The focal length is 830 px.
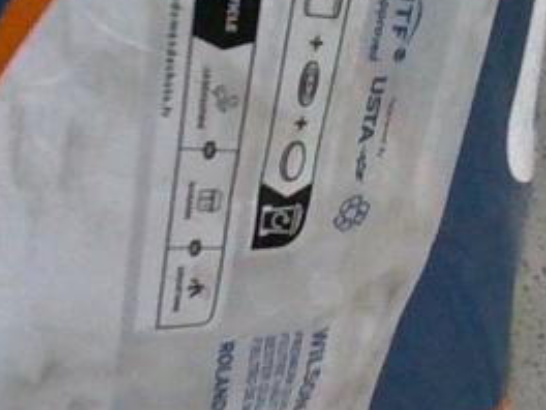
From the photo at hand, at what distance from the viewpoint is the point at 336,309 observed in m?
0.098

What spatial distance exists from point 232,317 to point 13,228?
0.025 m

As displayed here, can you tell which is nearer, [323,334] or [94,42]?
[94,42]

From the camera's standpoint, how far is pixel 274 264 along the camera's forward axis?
8.9cm

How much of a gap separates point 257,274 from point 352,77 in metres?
0.023

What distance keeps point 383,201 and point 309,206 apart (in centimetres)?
1.2

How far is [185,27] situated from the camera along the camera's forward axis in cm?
7.7

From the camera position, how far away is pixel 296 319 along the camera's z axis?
0.094 m

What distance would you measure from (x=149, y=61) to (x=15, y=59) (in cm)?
1.2

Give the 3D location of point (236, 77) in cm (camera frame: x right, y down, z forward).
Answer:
(-0.4, -1.2, 8.1)

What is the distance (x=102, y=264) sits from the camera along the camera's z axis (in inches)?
3.10

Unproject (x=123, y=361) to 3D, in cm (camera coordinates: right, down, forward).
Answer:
(-1.5, 1.6, 8.2)

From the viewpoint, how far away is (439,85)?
3.95 inches

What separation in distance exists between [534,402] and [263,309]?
171 millimetres

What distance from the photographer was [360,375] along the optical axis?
0.104 meters

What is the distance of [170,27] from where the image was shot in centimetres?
7.7

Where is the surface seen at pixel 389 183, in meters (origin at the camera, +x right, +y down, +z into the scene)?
(0.013, -0.002, 0.099)

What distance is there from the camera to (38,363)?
78mm
